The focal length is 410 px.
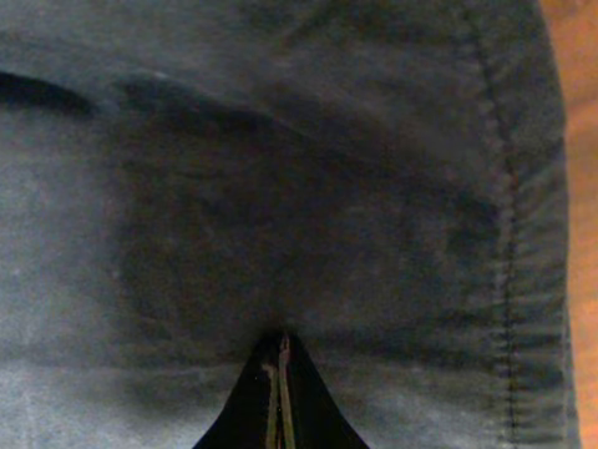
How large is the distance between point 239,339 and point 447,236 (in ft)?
0.182

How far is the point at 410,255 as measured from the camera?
9.8cm

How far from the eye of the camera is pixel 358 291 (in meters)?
0.098

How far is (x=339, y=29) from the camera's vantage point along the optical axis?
0.295ft

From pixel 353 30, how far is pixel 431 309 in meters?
0.067

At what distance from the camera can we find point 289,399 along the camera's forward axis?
68 millimetres

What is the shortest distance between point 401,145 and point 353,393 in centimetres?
6.1

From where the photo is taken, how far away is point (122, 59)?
8.8cm

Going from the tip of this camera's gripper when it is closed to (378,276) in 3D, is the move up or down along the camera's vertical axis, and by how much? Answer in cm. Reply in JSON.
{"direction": "up", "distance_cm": 2.2}

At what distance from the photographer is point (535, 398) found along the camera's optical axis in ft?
0.331

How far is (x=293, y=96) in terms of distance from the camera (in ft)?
0.298

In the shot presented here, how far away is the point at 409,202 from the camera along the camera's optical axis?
0.096m

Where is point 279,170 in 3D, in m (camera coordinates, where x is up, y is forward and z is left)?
(0.013, 0.095, 0.005)

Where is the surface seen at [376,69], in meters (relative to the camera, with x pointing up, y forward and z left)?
(0.035, 0.092, -0.017)

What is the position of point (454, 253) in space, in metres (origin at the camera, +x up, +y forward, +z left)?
(-0.007, 0.097, -0.036)

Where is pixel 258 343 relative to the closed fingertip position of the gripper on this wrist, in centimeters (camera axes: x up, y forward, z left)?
(0.7, -0.3, 0.3)

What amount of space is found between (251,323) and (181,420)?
0.031 m

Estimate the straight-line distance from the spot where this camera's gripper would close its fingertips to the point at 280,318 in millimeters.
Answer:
12

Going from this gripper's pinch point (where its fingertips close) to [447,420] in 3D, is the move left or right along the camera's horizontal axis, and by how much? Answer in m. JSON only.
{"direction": "right", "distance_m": 0.042}

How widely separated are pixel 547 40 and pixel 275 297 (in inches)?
3.32

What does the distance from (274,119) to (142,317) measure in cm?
5.7

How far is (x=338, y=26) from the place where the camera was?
0.090 meters
